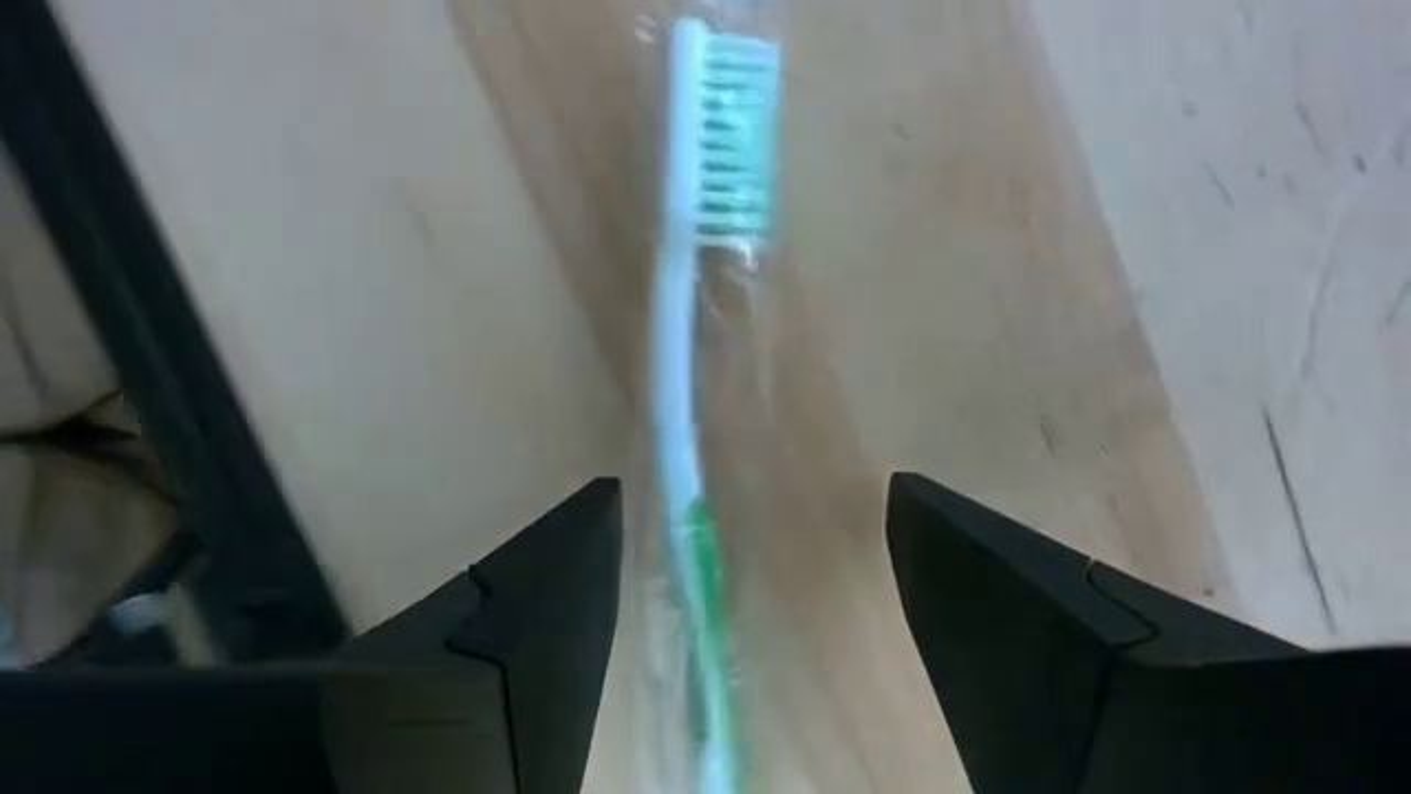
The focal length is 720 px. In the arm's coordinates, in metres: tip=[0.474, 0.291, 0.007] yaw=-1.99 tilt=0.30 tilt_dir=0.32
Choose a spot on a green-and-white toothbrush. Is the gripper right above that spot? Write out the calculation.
Green-and-white toothbrush: pixel (675, 336)
Where the gripper would land: (770, 511)
Offset right in the image ≈ -0.014 m
Offset up in the image ≈ 0.027 m
Image right, in the arm's axes = (cos(yaw), sin(yaw)) = (cos(-1.99), sin(-1.99)) = (-0.407, -0.913)
Image up, in the arm's axes = (-sin(yaw), cos(yaw)) = (0.913, -0.407)
Move = offset right × image right + offset up × image up = -0.014 × (-0.407, -0.913) + 0.027 × (0.913, -0.407) = (0.030, 0.002) m
Target = tip + move = (0.474, 0.291) + (0.030, 0.002) = (0.504, 0.293) m
Distance to move = √(0.030² + 0.002²) = 0.030 m
Lined up (within 0.02 m)? 0.030 ≥ 0.02, so no
